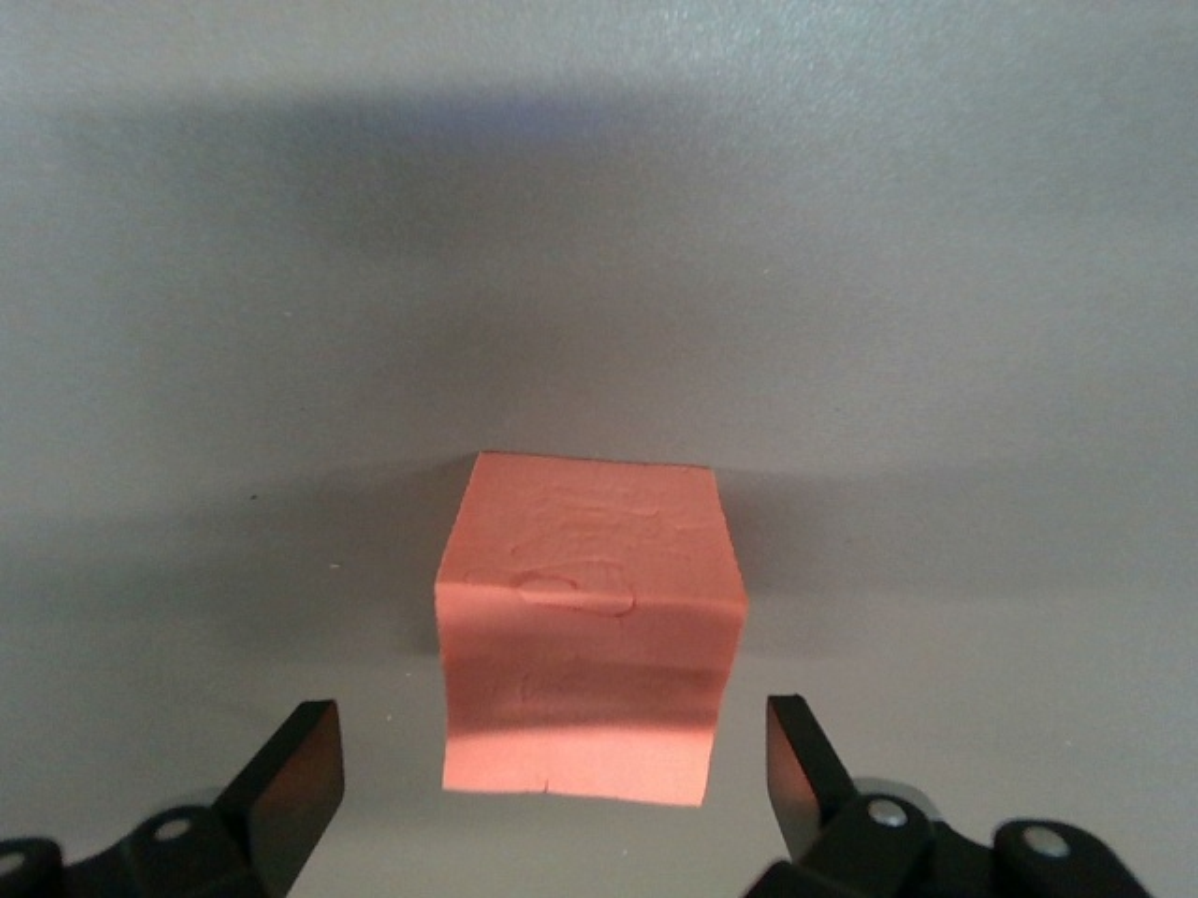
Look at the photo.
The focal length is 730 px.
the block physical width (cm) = 6.1
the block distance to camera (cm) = 14.3
